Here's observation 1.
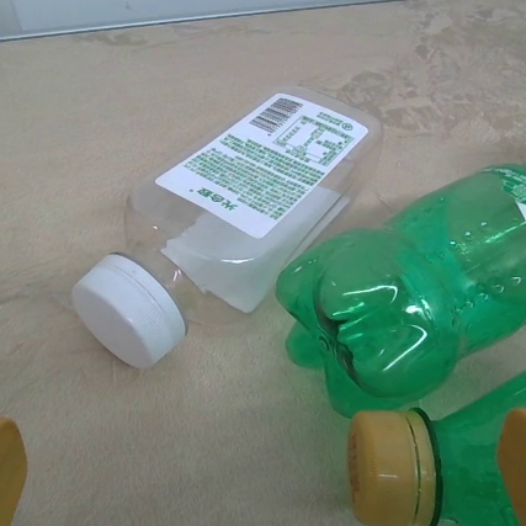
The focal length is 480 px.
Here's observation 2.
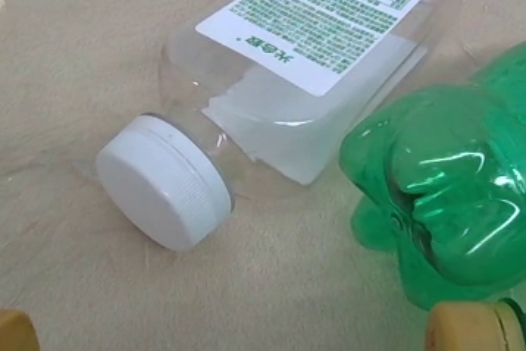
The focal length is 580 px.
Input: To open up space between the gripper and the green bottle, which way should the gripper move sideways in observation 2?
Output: left
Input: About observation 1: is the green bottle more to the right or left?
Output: right
